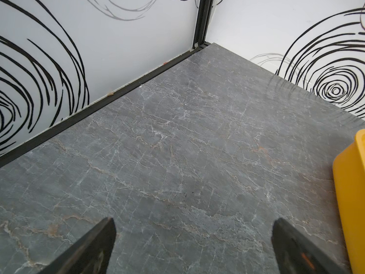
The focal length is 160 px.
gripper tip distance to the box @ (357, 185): 25.4 cm
